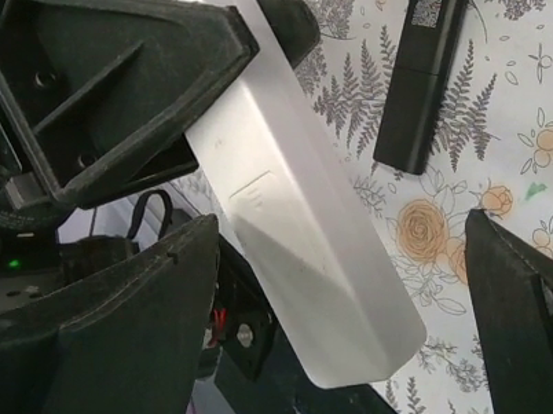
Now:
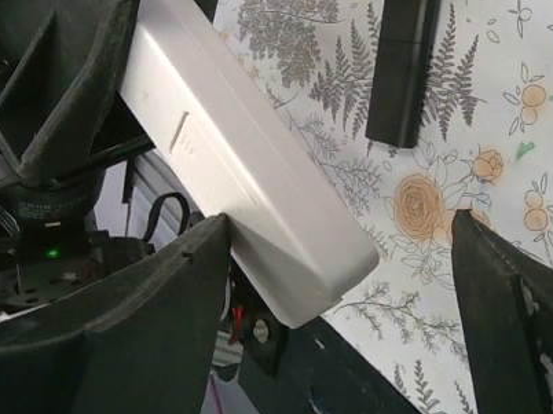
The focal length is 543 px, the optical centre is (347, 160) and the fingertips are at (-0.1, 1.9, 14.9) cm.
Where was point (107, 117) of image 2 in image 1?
[161, 151]
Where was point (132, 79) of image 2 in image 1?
[208, 123]
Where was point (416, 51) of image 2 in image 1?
[432, 82]
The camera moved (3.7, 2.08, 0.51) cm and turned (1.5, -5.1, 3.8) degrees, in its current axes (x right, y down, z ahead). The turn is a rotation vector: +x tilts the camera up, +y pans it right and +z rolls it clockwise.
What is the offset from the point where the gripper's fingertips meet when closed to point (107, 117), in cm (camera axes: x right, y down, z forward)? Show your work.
Same point in image 1: (161, 151)
Lens distortion: small
With the camera's turn undone = (161, 151) rotated by (-1.5, 5.1, -3.8) degrees = (214, 176)
Parallax in x = 214 - 107 = 107 px
Pixels from centre = 214 - 347 = -133 px
Depth = (focal length * move right - pixels from centre * move ahead) / parallax = (543 * 3.7 - (-133) * 0.51) / 107 = (2009.1 - (-67.83)) / 107 = 2076.93 / 107 = 19.4 cm
Right of the camera = (x - centre x) * depth / focal length = (107 - 347) * 19.4 / 543 = -8.6 cm
Down from the camera = (y - centre y) * depth / focal length = (117 - 160) * 19.4 / 543 = -1.5 cm
From the fingertips = (right, down, depth) - fingertips = (-8.6, -1.5, 19.4) - (-0.1, 1.9, 14.9) = (-8.5, -3.4, 4.5) cm
Would the fingertips close on that exact spot? no
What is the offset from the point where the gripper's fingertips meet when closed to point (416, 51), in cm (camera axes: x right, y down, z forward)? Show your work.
Same point in image 1: (432, 82)
Lens distortion: small
With the camera's turn undone = (432, 82) rotated by (-1.5, 5.1, -3.8) degrees = (477, 88)
Parallax in x = 477 - 416 = 61 px
Pixels from centre = 477 - 347 = 130 px
Depth = (focal length * move right - pixels from centre * move ahead) / parallax = (543 * 3.7 - 130 * 0.51) / 61 = (2009.1 - 66.3) / 61 = 1942.8 / 61 = 31.8 cm
Right of the camera = (x - centre x) * depth / focal length = (416 - 347) * 31.8 / 543 = 4.0 cm
Down from the camera = (y - centre y) * depth / focal length = (51 - 160) * 31.8 / 543 = -6.4 cm
From the fingertips = (right, down, depth) - fingertips = (4.0, -6.4, 31.8) - (-0.1, 1.9, 14.9) = (4.1, -8.3, 16.9) cm
Would the fingertips close on that exact spot? no
